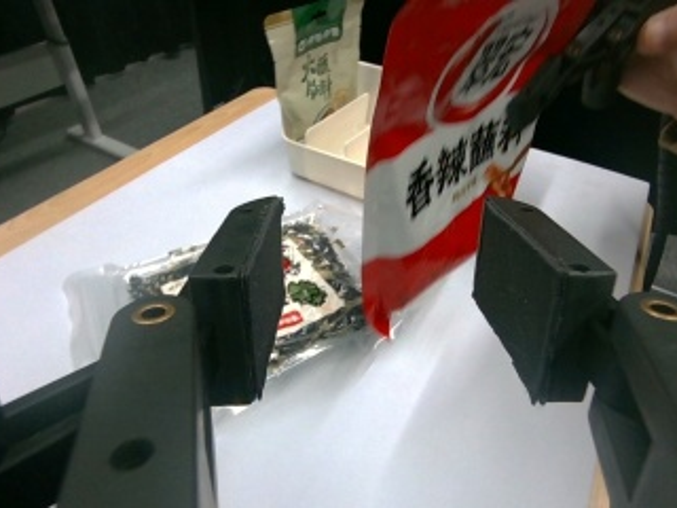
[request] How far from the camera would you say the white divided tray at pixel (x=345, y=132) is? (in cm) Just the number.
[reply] 54.2
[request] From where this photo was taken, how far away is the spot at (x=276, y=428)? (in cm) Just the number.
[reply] 30.6
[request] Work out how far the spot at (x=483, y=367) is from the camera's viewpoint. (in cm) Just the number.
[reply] 34.3
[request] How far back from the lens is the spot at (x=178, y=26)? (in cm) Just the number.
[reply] 254.9
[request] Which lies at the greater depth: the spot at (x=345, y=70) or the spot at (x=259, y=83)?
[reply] spot at (x=259, y=83)
